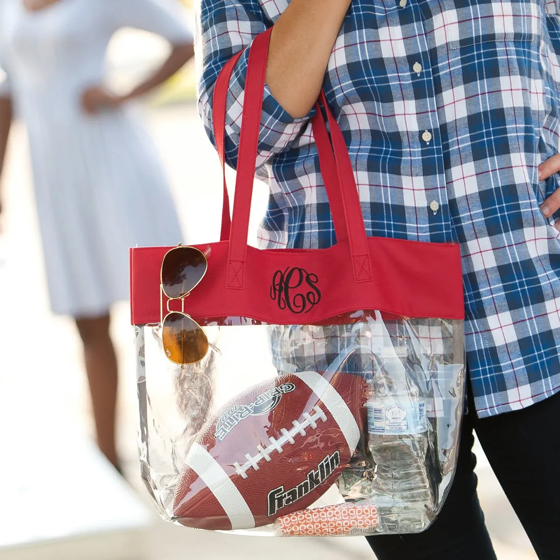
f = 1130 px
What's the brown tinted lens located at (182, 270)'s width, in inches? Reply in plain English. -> The estimated width of the brown tinted lens located at (182, 270) is 2.4 in.
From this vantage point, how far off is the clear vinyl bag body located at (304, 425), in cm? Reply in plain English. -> The z-distance from the camera to the clear vinyl bag body located at (304, 425) is 121.6 cm.
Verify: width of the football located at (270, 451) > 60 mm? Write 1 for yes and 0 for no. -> 1
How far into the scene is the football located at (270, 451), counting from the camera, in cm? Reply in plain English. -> Along the camera's viewing axis, the football located at (270, 451) is 121.2 cm out.
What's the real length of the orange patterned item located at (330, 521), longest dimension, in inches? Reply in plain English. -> The maximum extent of the orange patterned item located at (330, 521) is roughly 4.4 in.
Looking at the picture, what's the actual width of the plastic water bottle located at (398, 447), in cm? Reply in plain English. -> Side to side, the width of the plastic water bottle located at (398, 447) is about 6.3 cm.
